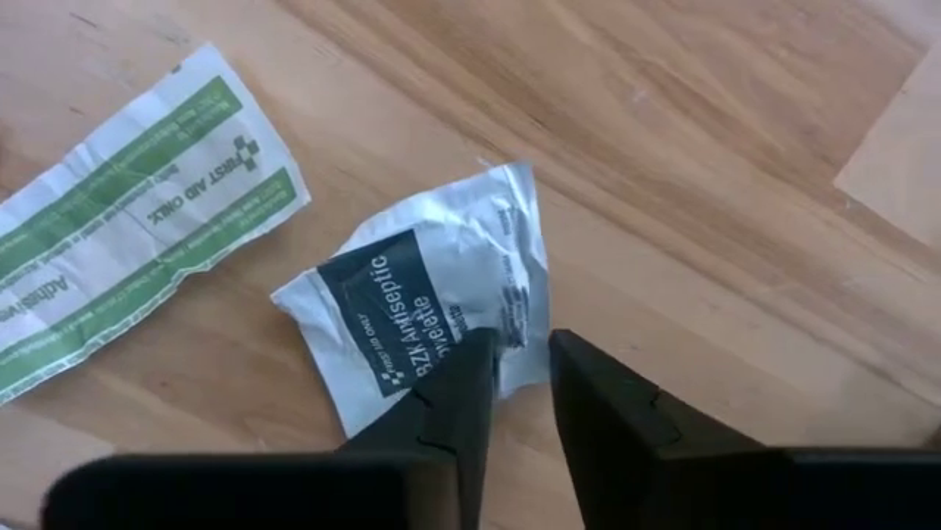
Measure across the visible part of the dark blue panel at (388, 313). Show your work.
True size ≈ 1.9 cm
Endpoints: (350, 333), (433, 290)
Size in the image = √((433 − 350)² + (333 − 290)²) = 93 px
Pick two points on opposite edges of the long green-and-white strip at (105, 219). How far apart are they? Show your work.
True size ≈ 3.0 cm
Endpoints: (63, 158), (162, 301)
Size in the image = √((162 − 63)² + (301 − 158)²) = 174 px
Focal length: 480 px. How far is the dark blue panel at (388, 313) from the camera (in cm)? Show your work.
Depth = focal length × true size ÷ size in the image = 480 × 1.9 ÷ 93 = 9.8 cm
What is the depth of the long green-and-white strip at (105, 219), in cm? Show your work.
Depth = focal length × true size ÷ size in the image = 480 × 3.0 ÷ 174 = 8.3 cm
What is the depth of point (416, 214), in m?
0.09
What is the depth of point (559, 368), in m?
0.09
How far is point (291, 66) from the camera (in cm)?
8.4
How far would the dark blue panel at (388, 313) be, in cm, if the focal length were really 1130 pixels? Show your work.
Depth = focal length × true size ÷ size in the image = 1130 × 1.9 ÷ 93 = 23.1 cm
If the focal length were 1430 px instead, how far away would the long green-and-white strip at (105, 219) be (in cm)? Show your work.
Depth = focal length × true size ÷ size in the image = 1430 × 3.0 ÷ 174 = 24.7 cm
